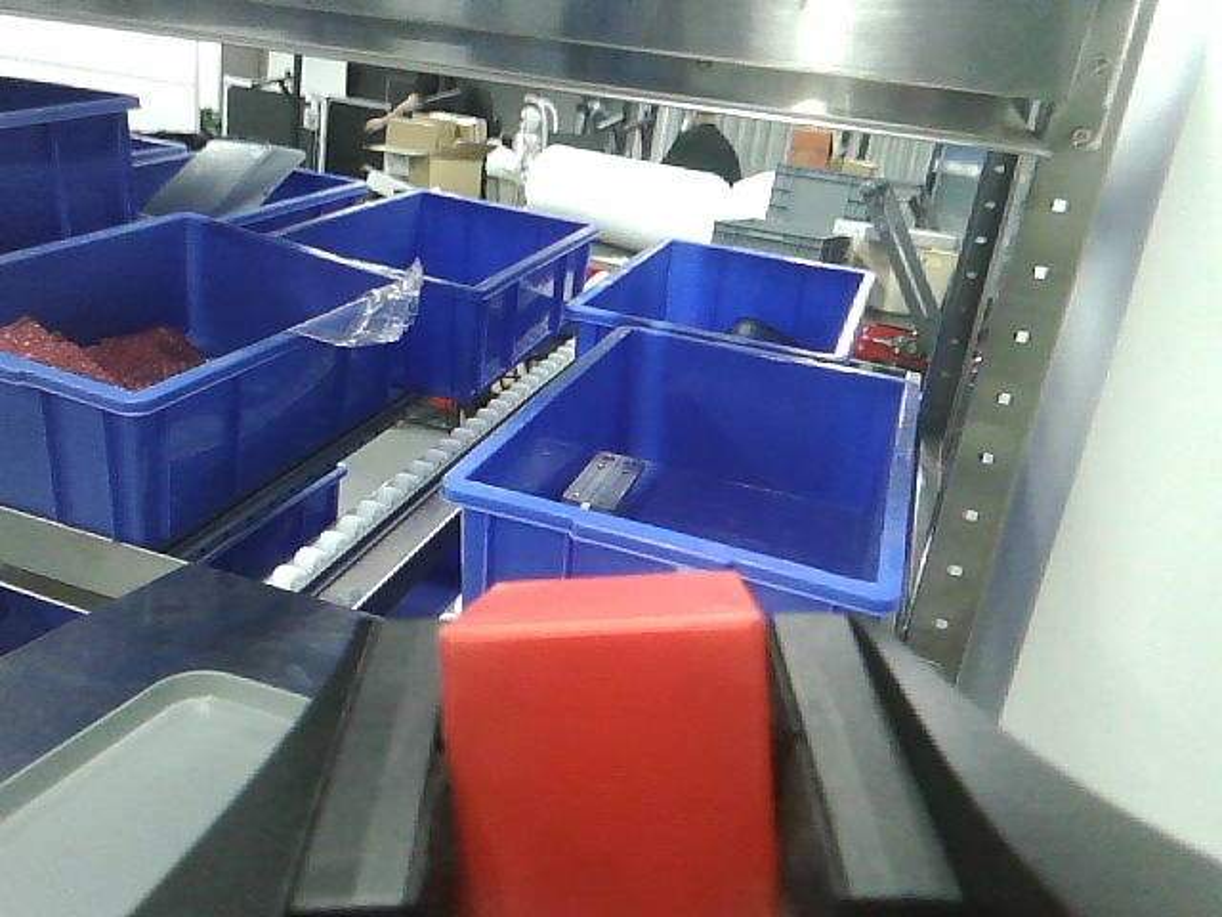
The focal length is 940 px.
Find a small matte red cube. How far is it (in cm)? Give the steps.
Location: (608, 709)
Edges: (446, 752), (775, 742)
Span in pixels = √((775 − 446)² + (752 − 742)²) = 329 px
Actual span ≈ 3.0 cm
Distance = focal length × actual span / span in pixels = 940 × 3.0 / 329 = 8.6 cm
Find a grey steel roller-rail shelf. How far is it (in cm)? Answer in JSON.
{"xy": [978, 383], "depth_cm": 74.2}
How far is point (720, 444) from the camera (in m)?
1.156
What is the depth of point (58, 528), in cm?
89.0
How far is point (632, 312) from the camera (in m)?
1.389
